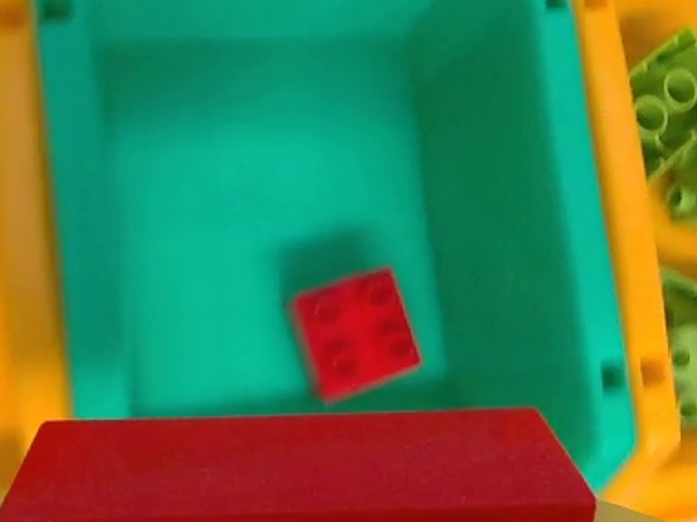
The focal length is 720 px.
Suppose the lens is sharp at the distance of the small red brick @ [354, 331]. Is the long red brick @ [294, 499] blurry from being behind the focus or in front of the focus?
in front of the focus
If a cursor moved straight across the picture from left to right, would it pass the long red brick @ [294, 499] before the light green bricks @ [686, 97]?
yes
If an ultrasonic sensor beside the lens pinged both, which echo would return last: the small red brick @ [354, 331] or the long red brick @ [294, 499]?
the small red brick
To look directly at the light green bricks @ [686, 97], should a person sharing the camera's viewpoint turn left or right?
right
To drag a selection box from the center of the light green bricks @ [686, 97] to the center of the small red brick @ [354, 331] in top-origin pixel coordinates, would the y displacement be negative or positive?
positive
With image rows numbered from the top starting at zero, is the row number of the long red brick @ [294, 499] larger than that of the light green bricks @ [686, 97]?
yes
